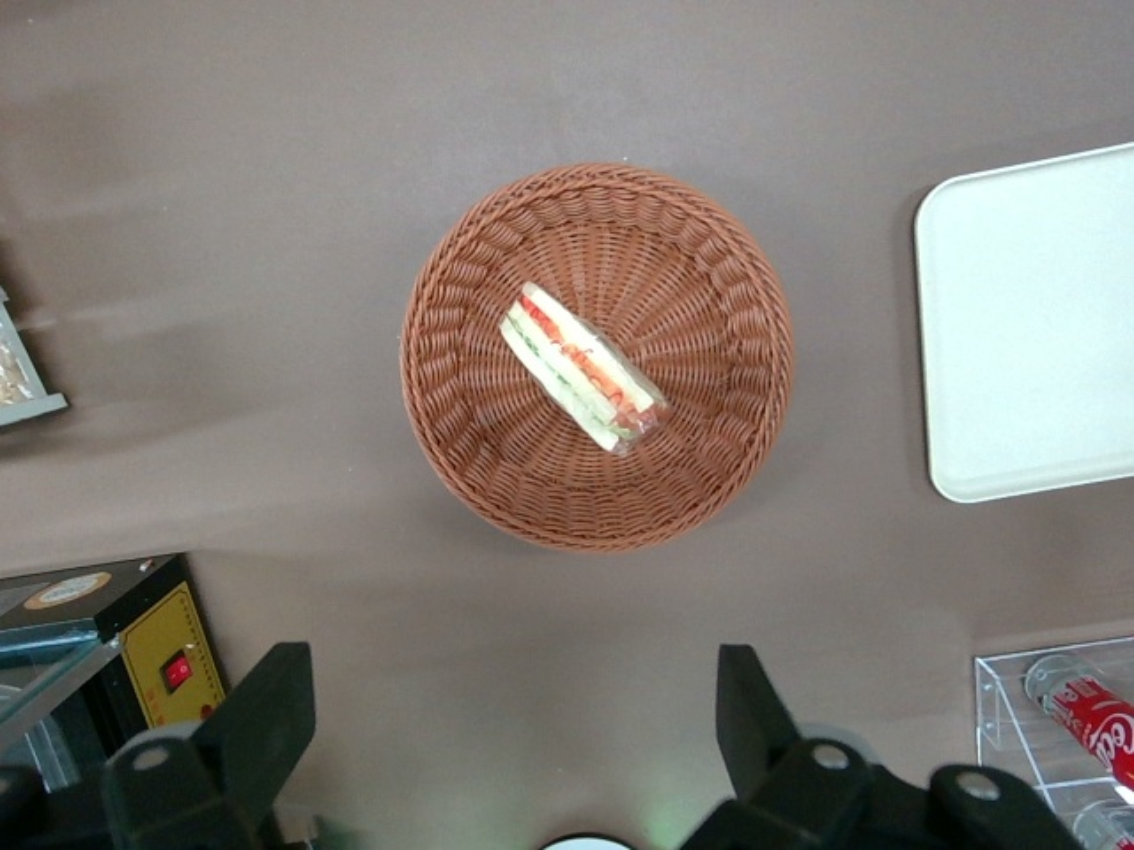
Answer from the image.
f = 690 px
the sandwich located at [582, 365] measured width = 5.3cm
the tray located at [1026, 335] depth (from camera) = 54.8cm
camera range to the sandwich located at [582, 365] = 47.1cm
